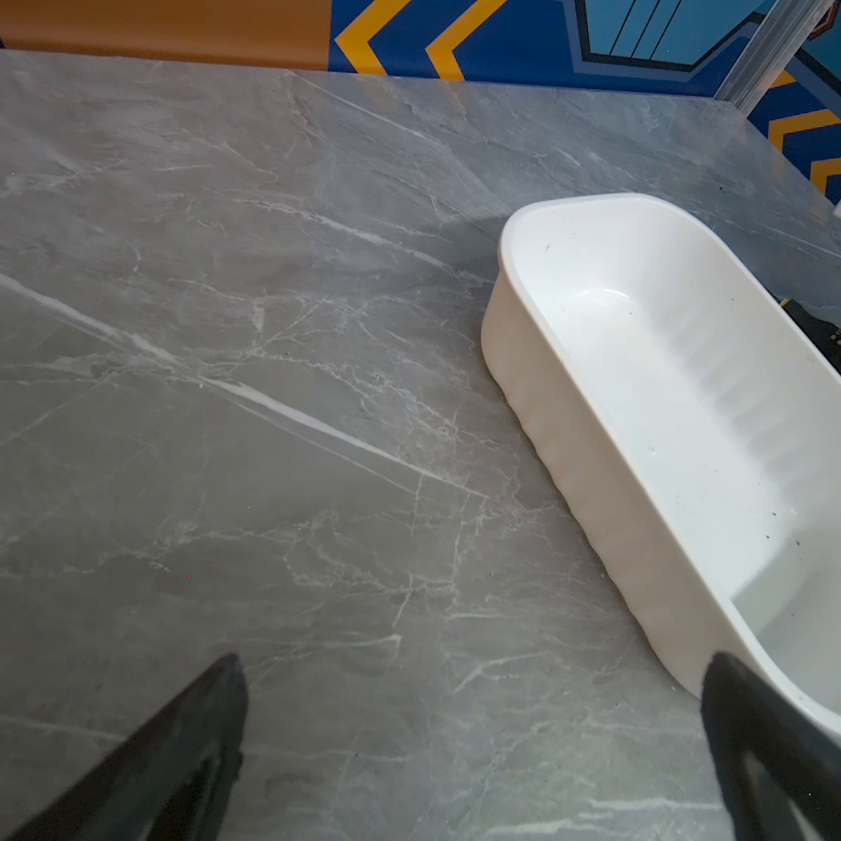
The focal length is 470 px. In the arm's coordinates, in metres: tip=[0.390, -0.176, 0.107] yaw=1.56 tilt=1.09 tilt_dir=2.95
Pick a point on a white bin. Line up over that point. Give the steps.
White bin: pixel (695, 436)
Going straight down, the gripper lands at: (395, 718)
Error right in the image ≈ 0.173 m
Error up in the image ≈ 0.141 m
Image right, in the arm's axes = (cos(yaw), sin(yaw)) = (cos(1.56), sin(1.56)) = (0.011, 1.000)
Image up, in the arm's axes = (-sin(yaw), cos(yaw)) = (-1.000, 0.011)
Move = error right · image right + error up · image up = 0.173 · (0.011, 1.000) + 0.141 · (-1.000, 0.011) = (-0.139, 0.175) m
Goal = tip + move = (0.390, -0.176) + (-0.139, 0.175) = (0.251, -0.001) m
Length of the move = √((-0.139)² + 0.175²) = 0.223 m
Lined up before the move (within 0.02 m)? 0.223 ≥ 0.02, so no
